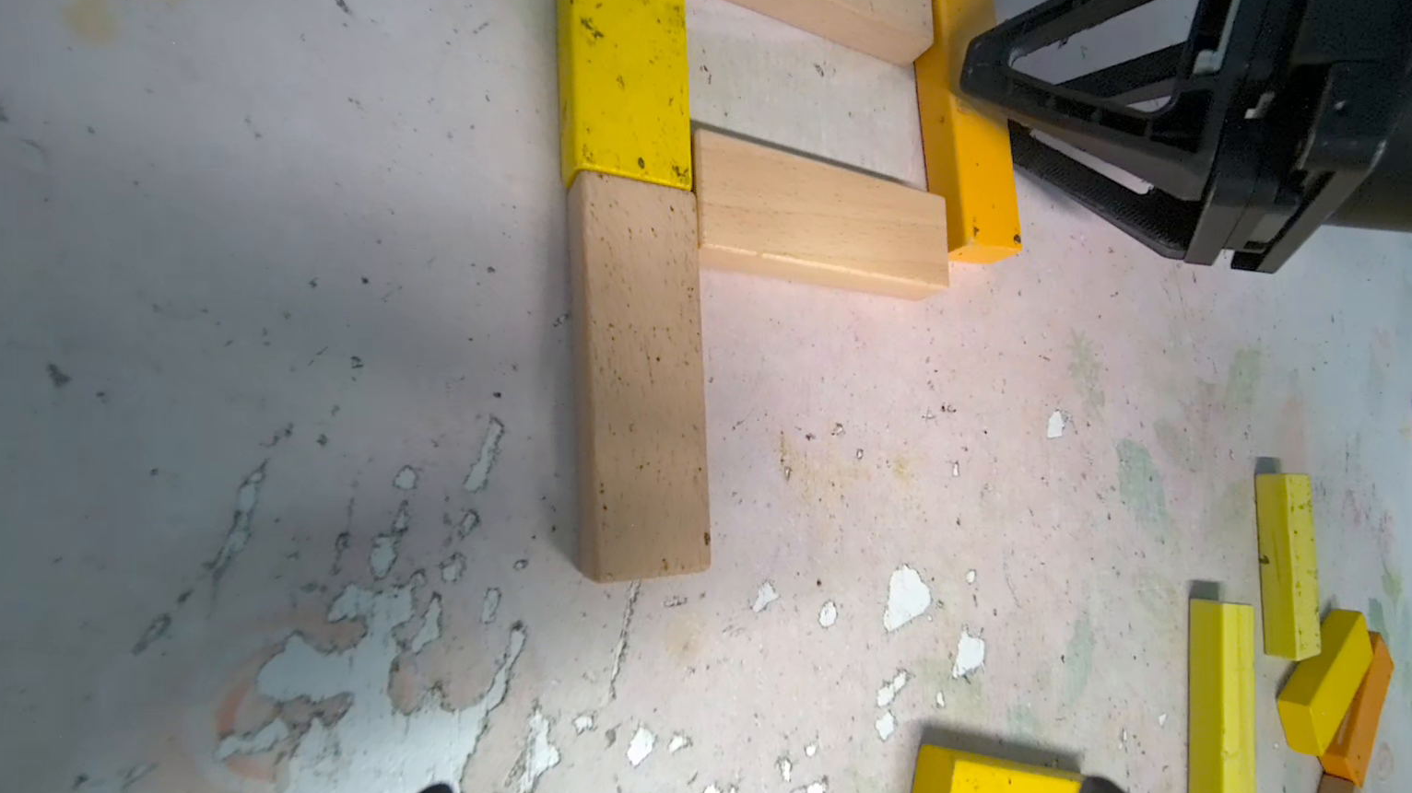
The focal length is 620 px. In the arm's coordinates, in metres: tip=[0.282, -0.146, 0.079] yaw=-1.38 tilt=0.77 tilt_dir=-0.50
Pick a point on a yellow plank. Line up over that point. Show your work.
Yellow plank: at (618, 11)
Spot straight below the gripper: (621, 683)
Error right in the image ≈ -0.008 m
Error up in the image ≈ 0.151 m
Image right, in the arm's axes = (cos(yaw), sin(yaw)) = (cos(-1.38), sin(-1.38)) = (0.190, -0.982)
Image up, in the arm's axes = (-sin(yaw), cos(yaw)) = (0.982, 0.190)
Move = error right × image right + error up × image up = -0.008 × (0.190, -0.982) + 0.151 × (0.982, 0.190) = (0.147, 0.037) m
New position = tip + move = (0.282, -0.146) + (0.147, 0.037) = (0.429, -0.109) m
Distance to move = √(0.147² + 0.037²) = 0.152 m
Lined up before the move (within 0.02 m)? 0.152 ≥ 0.02, so no
